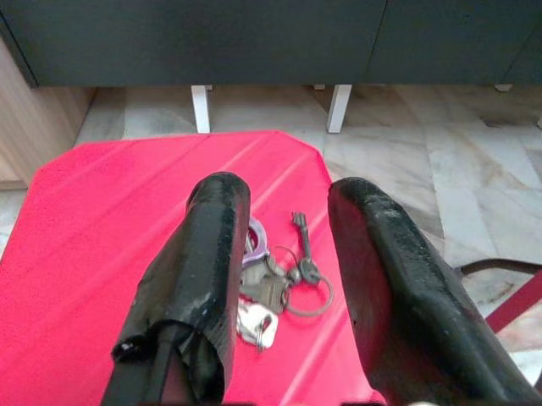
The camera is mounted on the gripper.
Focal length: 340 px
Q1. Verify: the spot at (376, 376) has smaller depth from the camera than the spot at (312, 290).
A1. Yes.

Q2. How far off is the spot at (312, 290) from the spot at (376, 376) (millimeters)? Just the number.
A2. 174

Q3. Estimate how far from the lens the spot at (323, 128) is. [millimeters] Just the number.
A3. 1082

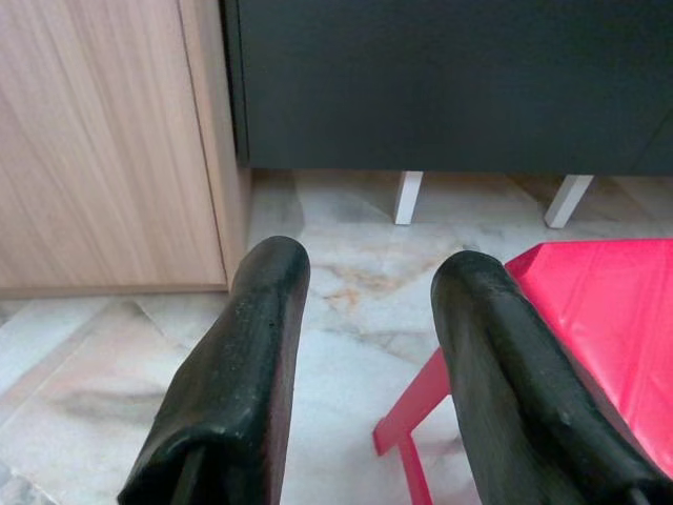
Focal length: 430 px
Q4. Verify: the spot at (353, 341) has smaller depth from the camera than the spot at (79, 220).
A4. No.

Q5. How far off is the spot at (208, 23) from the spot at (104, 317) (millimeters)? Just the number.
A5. 552

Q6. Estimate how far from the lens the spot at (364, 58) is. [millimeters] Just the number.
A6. 663

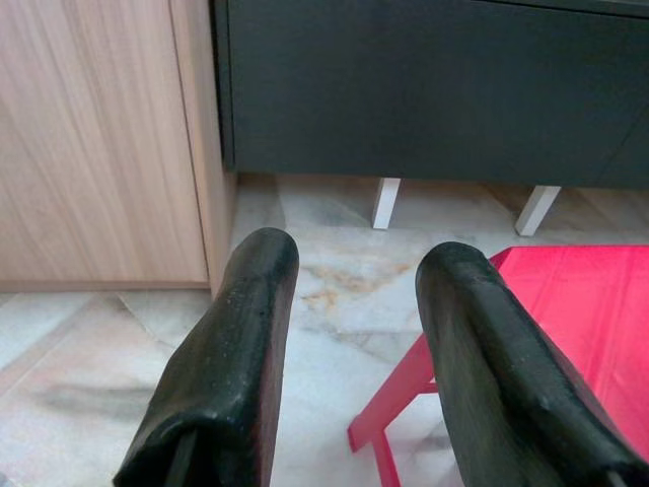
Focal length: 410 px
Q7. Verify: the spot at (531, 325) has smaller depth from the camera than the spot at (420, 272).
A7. Yes.

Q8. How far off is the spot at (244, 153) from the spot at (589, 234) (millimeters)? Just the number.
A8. 961

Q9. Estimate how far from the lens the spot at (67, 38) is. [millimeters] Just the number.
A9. 454

